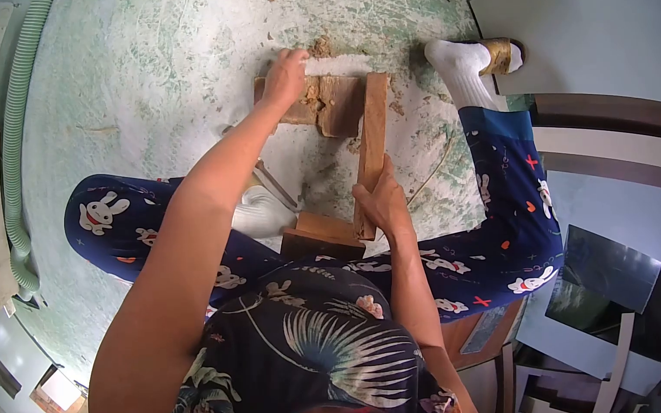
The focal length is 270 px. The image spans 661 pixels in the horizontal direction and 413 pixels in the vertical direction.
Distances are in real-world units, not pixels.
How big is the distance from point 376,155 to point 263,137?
184mm

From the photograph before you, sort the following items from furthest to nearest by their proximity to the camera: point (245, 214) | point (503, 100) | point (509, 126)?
point (503, 100)
point (245, 214)
point (509, 126)

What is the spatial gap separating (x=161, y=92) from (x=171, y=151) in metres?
0.146

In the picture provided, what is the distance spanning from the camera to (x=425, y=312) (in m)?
0.359

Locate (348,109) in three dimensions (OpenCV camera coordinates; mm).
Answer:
(38, -196, 520)

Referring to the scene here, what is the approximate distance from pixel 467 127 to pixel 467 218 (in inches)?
12.16

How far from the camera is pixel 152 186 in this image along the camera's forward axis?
305 mm

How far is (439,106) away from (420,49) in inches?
5.24

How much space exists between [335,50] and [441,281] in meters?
0.472

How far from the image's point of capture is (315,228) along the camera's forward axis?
1.795 feet

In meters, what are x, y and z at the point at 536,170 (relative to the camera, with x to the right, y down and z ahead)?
(0.322, -0.053, 0.321)

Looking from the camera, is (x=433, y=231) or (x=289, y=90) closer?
(x=289, y=90)

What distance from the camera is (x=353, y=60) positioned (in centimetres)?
49.0

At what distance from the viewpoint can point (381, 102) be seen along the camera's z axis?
17.84 inches

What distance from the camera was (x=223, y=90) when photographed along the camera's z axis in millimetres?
503

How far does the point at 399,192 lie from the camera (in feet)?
1.319

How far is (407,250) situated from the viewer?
0.367 metres

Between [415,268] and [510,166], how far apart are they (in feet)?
0.698

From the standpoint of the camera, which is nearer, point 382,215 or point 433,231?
point 382,215

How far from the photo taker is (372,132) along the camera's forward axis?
1.446ft

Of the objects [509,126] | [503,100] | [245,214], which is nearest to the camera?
[509,126]

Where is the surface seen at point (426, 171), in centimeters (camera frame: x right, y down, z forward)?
(22.2, -7.9, 58.8)
